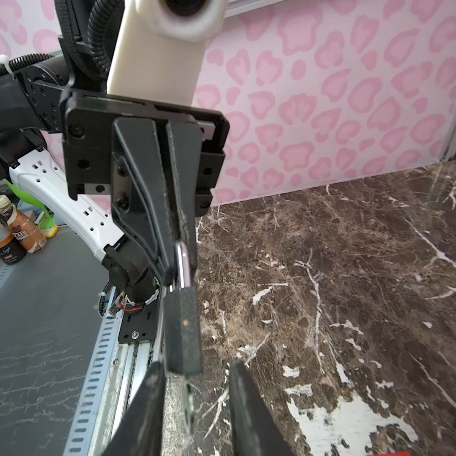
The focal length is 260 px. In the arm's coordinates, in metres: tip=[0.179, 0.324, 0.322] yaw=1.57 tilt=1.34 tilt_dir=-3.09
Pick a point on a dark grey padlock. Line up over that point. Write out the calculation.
Dark grey padlock: at (182, 328)
Going straight down, the gripper lands at: (192, 375)
Gap right in the picture ≈ 0.001 m
Gap up in the picture ≈ 0.009 m
Picture right, in the arm's axes = (cos(yaw), sin(yaw)) = (cos(1.57), sin(1.57)) = (0.001, 1.000)
Picture up, in the arm's axes = (-sin(yaw), cos(yaw)) = (-1.000, 0.001)
Move = gap right × picture right + gap up × picture up = 0.001 × (0.001, 1.000) + 0.009 × (-1.000, 0.001) = (-0.009, 0.001) m
Goal = tip + move = (0.179, 0.324) + (-0.009, 0.001) = (0.170, 0.325) m
Distance to move = √((-0.009)² + 0.001²) = 0.009 m
Lined up already (within 0.02 m)? 0.009 < 0.02, so yes
